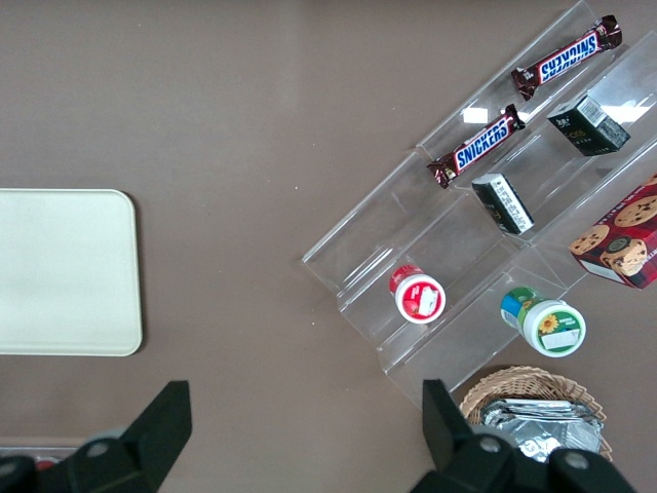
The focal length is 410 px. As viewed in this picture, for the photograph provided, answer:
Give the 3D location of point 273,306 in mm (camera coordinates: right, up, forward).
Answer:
(-92, -95, 614)

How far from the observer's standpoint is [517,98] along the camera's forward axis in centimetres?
55.6

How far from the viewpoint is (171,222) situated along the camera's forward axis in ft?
1.97

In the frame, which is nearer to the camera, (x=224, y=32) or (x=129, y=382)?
(x=224, y=32)

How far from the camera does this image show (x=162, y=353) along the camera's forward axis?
2.066ft

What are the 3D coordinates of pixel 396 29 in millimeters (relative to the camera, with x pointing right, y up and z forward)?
(84, 292, 558)

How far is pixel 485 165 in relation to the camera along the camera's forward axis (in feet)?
1.86

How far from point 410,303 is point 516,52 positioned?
1.288 ft

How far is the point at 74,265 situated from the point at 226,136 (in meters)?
0.30

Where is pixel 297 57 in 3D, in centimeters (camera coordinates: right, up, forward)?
(-5.2, 25.7, 56.4)

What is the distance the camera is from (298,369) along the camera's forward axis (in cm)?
62.8

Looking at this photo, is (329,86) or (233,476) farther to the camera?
(233,476)

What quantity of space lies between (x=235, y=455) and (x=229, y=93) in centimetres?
55.4

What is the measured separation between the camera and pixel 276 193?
0.59 meters

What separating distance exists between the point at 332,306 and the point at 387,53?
0.37 m

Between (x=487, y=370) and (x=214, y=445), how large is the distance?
0.44 m

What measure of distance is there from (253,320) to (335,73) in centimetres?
37.9

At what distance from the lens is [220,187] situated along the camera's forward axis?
59.1cm

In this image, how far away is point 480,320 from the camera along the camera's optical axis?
1.727 ft

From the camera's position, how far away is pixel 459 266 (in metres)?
0.60

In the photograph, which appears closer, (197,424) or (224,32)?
(224,32)
